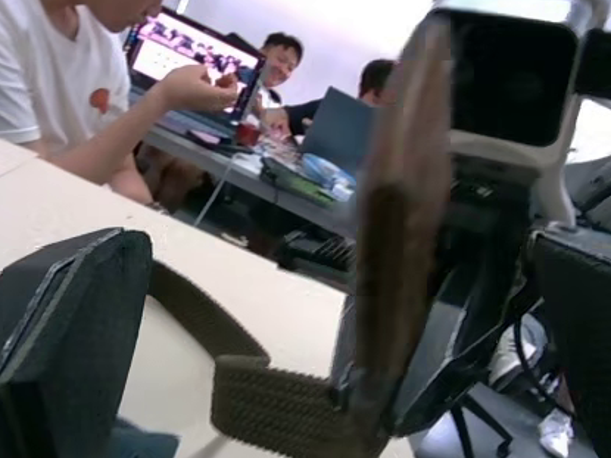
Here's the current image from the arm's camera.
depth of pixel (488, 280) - 0.17 m
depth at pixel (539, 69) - 0.15 m
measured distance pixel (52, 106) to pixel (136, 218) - 0.37 m
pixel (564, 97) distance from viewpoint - 0.15 m
